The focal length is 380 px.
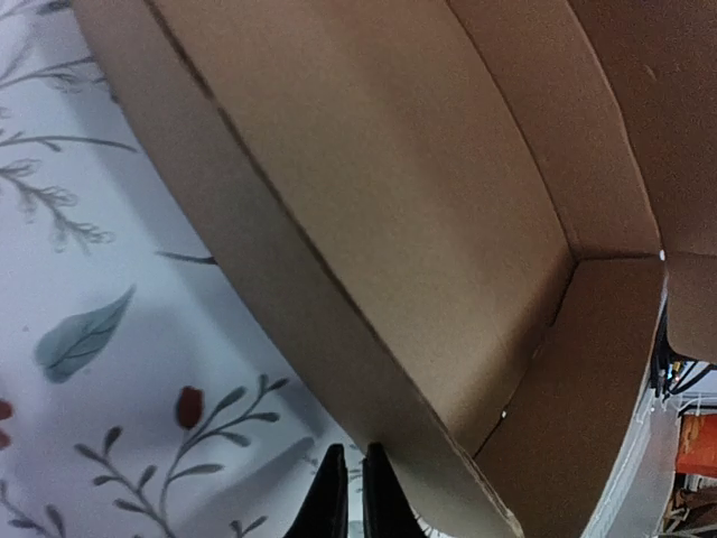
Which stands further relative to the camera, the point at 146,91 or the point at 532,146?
the point at 532,146

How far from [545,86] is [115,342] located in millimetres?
199

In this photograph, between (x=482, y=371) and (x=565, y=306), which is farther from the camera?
(x=565, y=306)

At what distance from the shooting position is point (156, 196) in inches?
3.50

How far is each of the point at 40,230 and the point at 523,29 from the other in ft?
0.651

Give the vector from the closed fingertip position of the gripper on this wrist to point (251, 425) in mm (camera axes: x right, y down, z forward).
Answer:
(-29, -8, 4)

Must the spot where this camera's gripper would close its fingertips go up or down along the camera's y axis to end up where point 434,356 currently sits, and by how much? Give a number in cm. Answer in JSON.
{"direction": "up", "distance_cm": 1.9}

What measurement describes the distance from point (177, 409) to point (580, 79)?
201 mm

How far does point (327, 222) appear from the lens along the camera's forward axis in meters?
0.113

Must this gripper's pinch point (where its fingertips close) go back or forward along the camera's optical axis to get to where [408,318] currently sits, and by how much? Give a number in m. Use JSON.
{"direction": "forward", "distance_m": 0.034}

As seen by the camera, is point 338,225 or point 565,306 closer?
point 338,225

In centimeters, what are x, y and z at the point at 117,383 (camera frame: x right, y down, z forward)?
(-5.8, 2.9, 7.8)

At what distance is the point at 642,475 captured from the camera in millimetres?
338

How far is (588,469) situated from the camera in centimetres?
11.0

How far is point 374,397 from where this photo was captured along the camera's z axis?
7.9 centimetres

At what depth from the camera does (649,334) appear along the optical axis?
0.140m

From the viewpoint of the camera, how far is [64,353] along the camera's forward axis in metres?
0.071

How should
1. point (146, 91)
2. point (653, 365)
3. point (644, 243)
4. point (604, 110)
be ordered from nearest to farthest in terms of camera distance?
1. point (146, 91)
2. point (604, 110)
3. point (644, 243)
4. point (653, 365)

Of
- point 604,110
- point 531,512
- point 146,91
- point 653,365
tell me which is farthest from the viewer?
point 653,365

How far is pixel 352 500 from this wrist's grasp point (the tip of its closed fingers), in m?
0.031

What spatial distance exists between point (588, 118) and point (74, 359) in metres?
0.217

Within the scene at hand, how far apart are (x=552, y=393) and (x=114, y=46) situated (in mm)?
194

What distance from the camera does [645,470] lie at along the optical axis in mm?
347

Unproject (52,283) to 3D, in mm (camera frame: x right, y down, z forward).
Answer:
(-72, 5, 71)

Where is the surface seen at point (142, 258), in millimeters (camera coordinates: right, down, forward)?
(-53, -1, 86)

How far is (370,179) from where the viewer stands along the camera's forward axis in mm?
123

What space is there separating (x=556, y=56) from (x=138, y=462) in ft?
0.714
